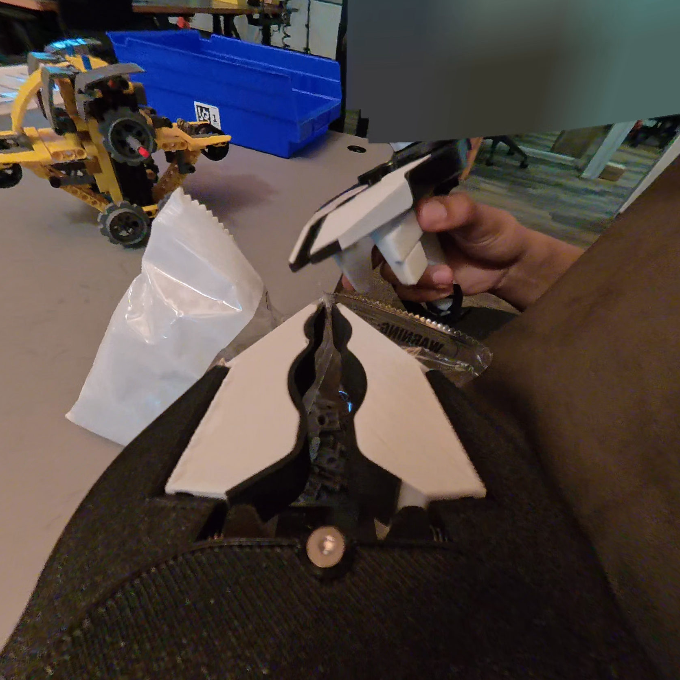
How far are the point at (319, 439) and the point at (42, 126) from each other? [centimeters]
61.0
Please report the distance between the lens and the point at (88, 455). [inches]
6.7
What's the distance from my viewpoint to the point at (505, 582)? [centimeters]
4.9
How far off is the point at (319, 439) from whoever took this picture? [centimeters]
16.1
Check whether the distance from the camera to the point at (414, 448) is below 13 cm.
Yes
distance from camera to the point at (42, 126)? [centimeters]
45.0
